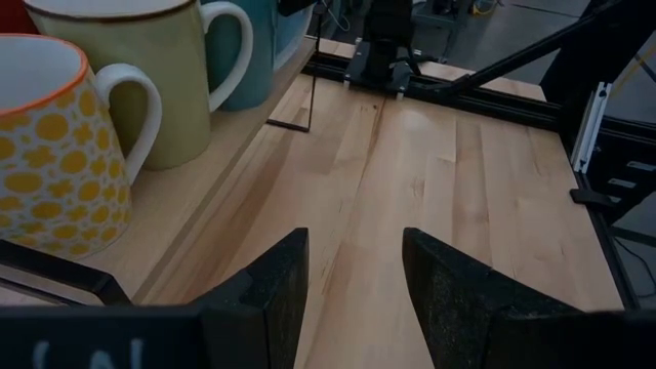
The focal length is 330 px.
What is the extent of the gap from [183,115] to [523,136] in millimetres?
595

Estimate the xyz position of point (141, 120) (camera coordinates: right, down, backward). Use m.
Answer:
(-0.121, -0.043, -0.211)

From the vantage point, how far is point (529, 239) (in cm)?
44.2

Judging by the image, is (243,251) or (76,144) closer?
(76,144)

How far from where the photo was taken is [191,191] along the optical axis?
0.247 m

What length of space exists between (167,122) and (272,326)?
0.217 m

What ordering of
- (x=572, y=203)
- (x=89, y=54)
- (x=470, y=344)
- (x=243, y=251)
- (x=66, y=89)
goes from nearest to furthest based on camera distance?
(x=470, y=344) < (x=66, y=89) < (x=89, y=54) < (x=243, y=251) < (x=572, y=203)

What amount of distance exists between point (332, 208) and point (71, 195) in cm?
30.9

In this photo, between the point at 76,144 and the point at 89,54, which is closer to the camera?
the point at 76,144

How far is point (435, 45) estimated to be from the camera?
308.2 centimetres

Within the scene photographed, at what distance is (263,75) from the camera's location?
12.40 inches

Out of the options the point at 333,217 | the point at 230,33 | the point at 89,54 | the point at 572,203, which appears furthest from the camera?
the point at 572,203

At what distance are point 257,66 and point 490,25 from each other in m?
3.890

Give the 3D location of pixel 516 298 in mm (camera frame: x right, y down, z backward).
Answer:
(35, 21, -61)

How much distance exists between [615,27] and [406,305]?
52.2cm

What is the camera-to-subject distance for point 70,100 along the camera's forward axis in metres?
0.147

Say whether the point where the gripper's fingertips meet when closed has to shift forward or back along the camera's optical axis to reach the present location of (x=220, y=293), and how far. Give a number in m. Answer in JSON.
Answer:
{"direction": "back", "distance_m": 0.046}

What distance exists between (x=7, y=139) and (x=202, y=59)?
0.126 meters

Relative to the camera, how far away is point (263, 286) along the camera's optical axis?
2.62 inches

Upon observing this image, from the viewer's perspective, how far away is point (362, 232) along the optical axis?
421 millimetres

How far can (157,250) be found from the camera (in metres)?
0.210

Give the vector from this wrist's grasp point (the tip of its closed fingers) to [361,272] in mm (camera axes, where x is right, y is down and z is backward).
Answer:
(25, 78, -273)

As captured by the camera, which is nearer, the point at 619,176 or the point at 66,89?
the point at 66,89

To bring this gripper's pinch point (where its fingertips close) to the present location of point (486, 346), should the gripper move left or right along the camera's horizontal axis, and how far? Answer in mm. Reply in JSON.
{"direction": "right", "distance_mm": 19}

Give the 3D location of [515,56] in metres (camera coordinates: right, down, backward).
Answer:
(0.314, -0.222, -0.559)

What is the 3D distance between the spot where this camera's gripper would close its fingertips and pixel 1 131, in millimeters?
147

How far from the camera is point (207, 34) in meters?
0.254
